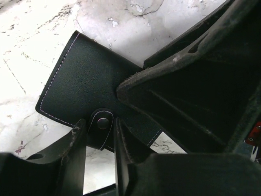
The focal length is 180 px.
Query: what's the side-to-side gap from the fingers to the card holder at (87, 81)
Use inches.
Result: left by 0.4
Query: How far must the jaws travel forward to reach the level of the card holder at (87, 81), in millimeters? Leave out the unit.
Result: 21
